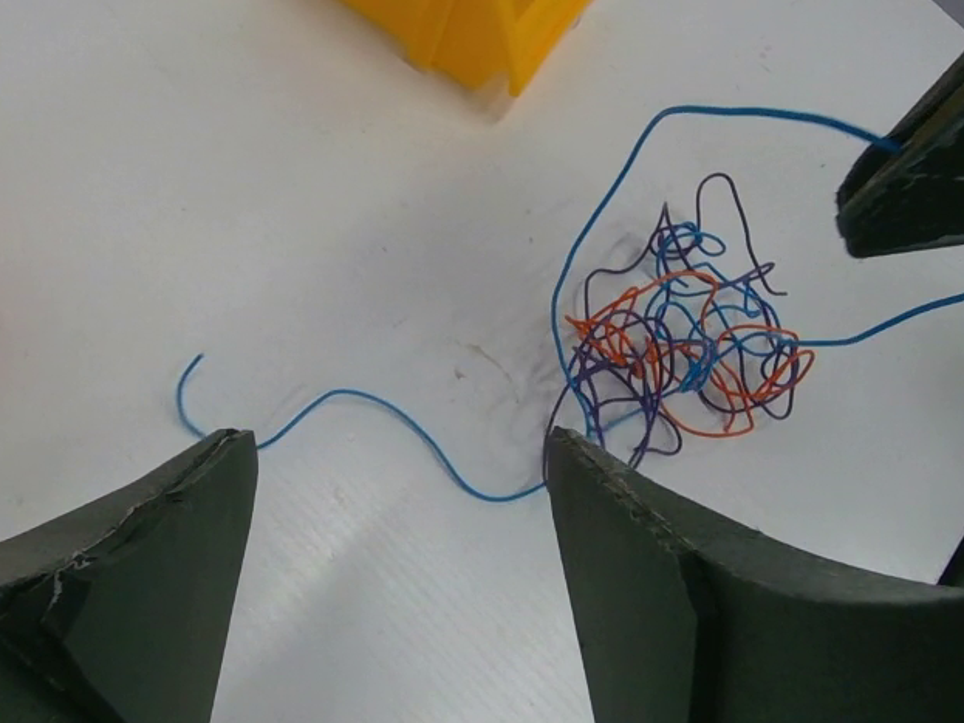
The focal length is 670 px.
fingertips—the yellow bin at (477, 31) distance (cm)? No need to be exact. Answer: 26
